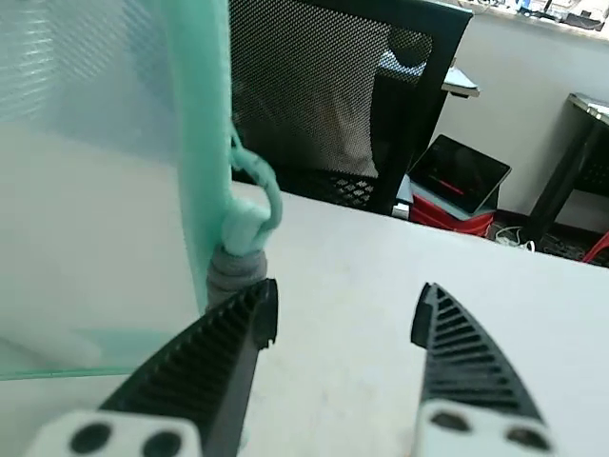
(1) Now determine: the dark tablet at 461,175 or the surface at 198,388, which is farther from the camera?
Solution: The dark tablet at 461,175.
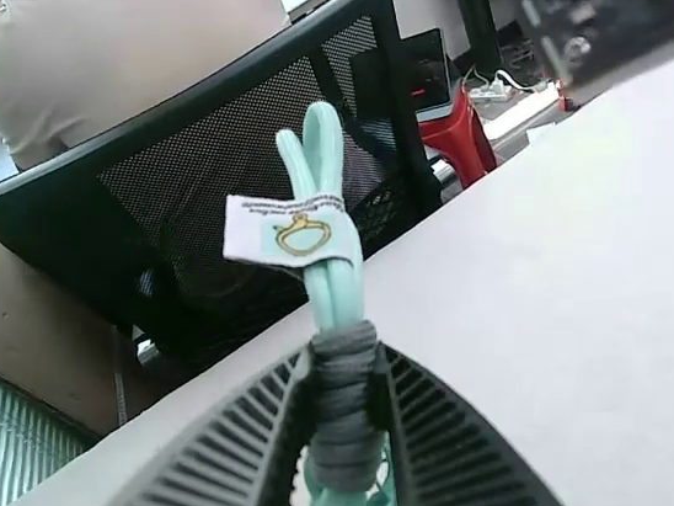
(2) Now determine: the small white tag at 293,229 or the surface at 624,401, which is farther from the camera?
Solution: The surface at 624,401.
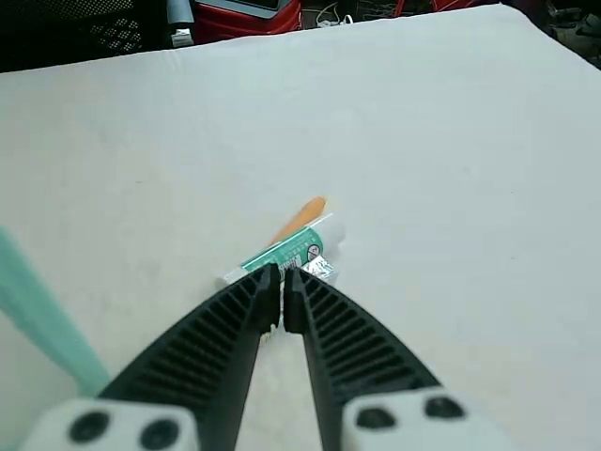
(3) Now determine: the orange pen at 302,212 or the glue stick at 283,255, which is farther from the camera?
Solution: The orange pen.
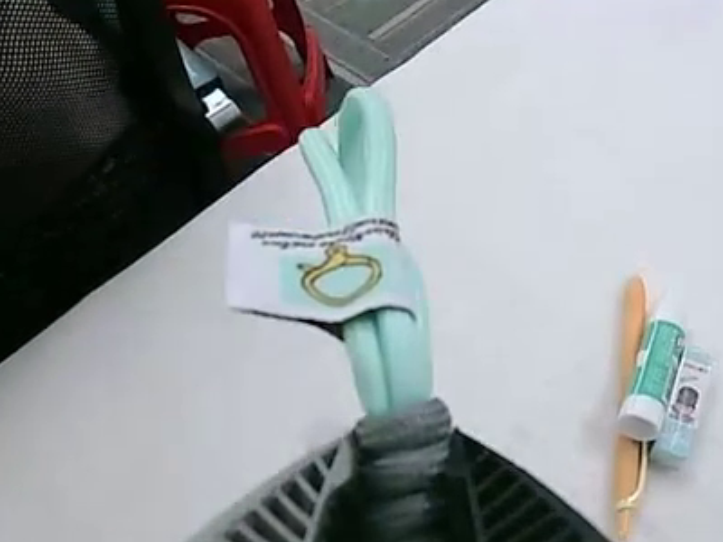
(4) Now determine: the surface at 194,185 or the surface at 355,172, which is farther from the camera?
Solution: The surface at 194,185.
